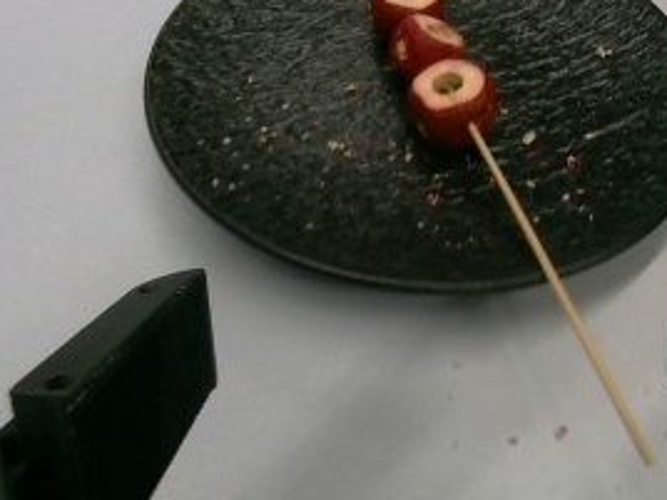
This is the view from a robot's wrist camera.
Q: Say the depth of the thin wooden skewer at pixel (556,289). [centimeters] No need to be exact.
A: 14cm
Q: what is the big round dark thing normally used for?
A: serving food
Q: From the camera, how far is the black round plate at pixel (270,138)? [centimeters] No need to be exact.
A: 20cm
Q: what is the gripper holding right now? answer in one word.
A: nothing
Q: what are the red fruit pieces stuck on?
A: a thin wooden stick
